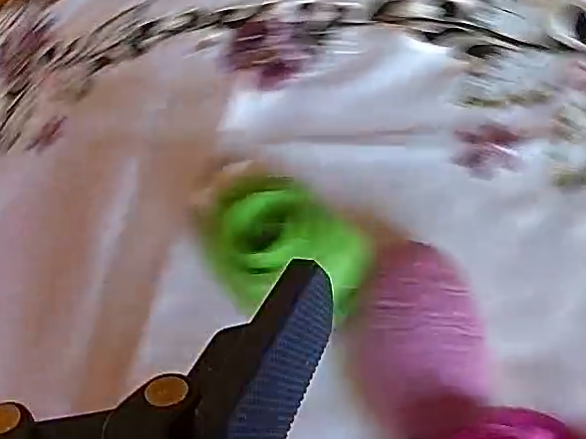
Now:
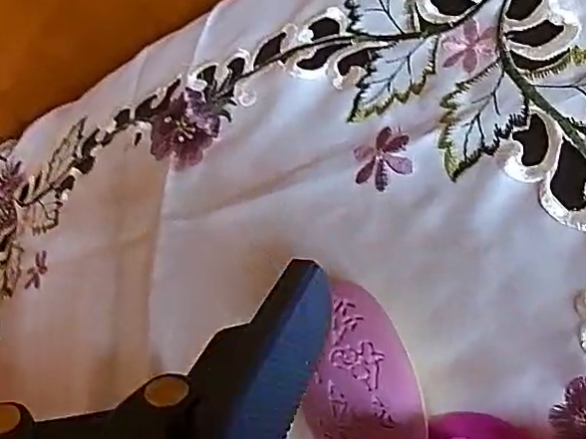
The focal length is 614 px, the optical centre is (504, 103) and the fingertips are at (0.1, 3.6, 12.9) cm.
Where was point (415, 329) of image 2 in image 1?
[494, 317]
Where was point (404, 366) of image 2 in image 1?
[485, 349]
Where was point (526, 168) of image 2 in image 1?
out of view
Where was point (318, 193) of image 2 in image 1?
[411, 161]
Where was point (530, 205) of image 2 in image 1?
out of view
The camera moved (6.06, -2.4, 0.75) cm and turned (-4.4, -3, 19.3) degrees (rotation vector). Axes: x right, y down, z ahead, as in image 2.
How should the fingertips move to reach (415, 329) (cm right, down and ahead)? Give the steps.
Match in image 1: (494, 317)
Lens distortion: significant, but it mostly cancels in the depth
Corrected for the turn = (494, 317) rotated by (4.4, 3, -19.3) degrees = (588, 253)
Disparity in x = 588 − 415 = 173 px
Pixels from centre = 588 − 504 = 84 px
Depth = (focal length × move right − pixels from centre × move ahead) / disparity = (614 × 6.06 − 84 × 0.75) / 173 = (3720.84 − 63) / 173 = 3657.84 / 173 = 21.1 cm
Right of the camera ≈ -3.3 cm
Down from the camera ≈ 8.2 cm
From the fingertips = (right, down, depth) − fingertips = (-3.3, 8.2, 21.1) − (0.1, 3.6, 12.9) = (-3.4, 4.6, 8.2) cm
Between the fingers? no
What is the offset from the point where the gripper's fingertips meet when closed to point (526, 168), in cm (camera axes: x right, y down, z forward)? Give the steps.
Match in image 1: out of view, so can't triangulate
Estimated depth ≈ 22.3 cm
Right of the camera = (x − centre x) × depth / focal length = (526 − 504) × 22.3 / 614 = 0.8 cm
Down from the camera = (y − centre y) × depth / focal length = (168 − 103) × 22.3 / 614 = 2.4 cm
From the fingertips = (right, down, depth) − fingertips = (0.8, 2.4, 22.3) − (0.1, 3.6, 12.9) = (0.7, -1.2, 9.4) cm
Between the fingers? no
